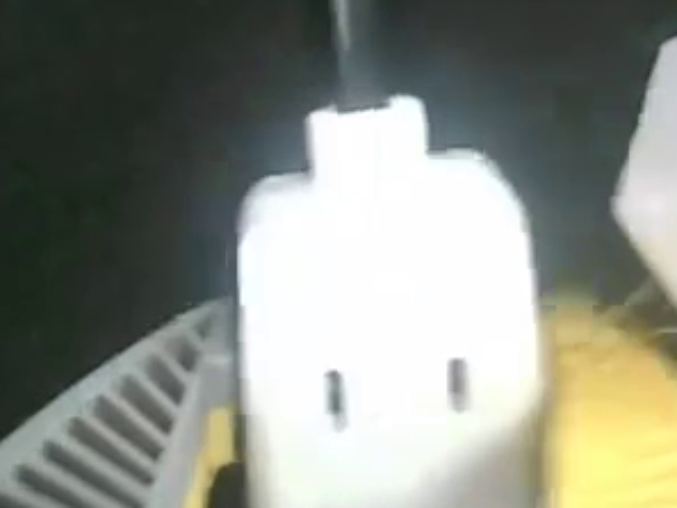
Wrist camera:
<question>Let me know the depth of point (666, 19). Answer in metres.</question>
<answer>0.115 m</answer>
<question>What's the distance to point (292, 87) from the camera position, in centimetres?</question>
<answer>11.5 cm</answer>
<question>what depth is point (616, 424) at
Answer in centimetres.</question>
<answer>10.2 cm</answer>
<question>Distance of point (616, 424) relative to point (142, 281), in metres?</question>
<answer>0.055 m</answer>
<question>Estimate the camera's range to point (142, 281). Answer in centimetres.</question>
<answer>12.1 cm</answer>
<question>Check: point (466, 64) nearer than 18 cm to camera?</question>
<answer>yes</answer>
